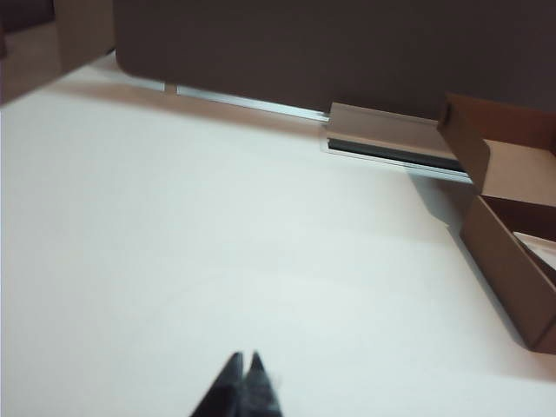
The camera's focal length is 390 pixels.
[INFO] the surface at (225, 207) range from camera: 486 mm
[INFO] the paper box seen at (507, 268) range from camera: 423 mm
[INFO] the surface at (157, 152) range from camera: 574 mm
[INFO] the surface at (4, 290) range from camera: 327 mm
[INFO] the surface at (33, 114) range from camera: 606 mm
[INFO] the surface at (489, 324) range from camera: 395 mm
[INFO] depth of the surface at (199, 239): 425 mm
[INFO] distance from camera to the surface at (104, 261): 373 mm
